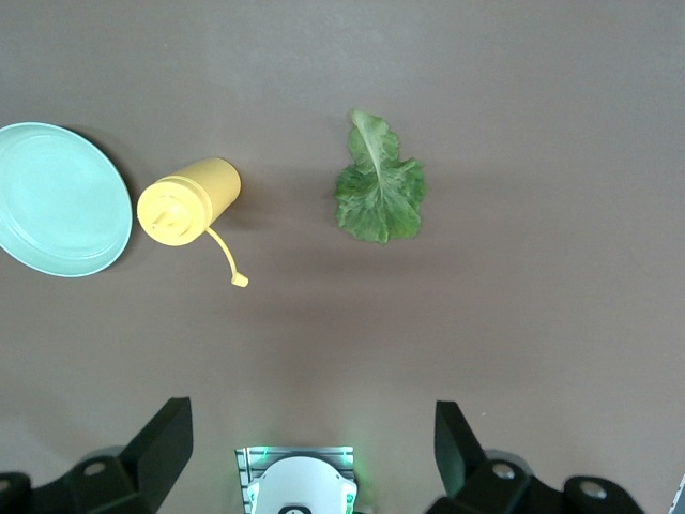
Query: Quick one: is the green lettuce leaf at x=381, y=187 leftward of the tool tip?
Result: No.
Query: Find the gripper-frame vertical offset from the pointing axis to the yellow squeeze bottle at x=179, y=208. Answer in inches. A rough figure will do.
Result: It's 3 inches up in the gripper's frame.
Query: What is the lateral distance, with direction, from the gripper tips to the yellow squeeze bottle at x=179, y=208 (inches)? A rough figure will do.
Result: That's 5 inches left.
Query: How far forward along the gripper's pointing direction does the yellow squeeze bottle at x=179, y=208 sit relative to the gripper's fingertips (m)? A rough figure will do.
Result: 0.22 meters more.
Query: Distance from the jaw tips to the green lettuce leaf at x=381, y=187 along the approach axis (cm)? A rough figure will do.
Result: About 37 centimeters along the axis.
